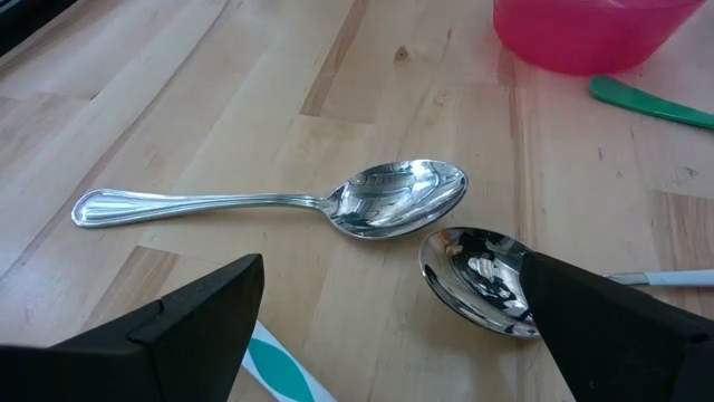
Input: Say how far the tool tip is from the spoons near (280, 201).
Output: 7.7 centimeters
